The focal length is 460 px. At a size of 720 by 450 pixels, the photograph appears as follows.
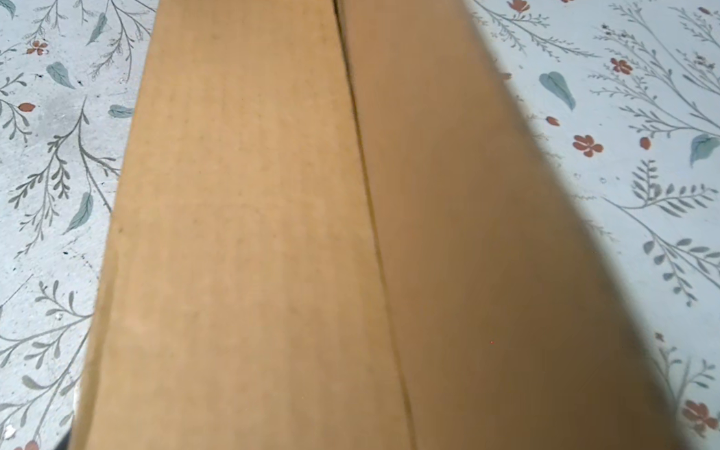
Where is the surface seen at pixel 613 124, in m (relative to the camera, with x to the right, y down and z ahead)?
(0.156, -0.063, 0.339)

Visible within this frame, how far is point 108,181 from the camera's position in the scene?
25.2 cm

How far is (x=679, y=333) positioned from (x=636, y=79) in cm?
16.8

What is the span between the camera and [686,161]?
33.4 cm

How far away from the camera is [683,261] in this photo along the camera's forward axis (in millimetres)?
300

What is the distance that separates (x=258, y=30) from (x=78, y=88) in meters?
0.248

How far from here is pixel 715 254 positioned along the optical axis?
0.306 meters

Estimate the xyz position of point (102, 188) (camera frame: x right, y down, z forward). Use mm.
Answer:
(-155, -19, 250)

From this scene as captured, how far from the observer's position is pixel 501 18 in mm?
372

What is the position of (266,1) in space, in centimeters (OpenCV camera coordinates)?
(-2.3, -5.2, 10.7)

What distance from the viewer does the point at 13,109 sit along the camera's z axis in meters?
0.259

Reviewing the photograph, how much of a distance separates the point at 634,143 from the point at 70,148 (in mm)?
355

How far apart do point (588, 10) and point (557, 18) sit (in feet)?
0.090

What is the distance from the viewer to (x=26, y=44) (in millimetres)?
284

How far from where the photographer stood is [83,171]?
9.90 inches

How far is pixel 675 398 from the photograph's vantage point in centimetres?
26.4
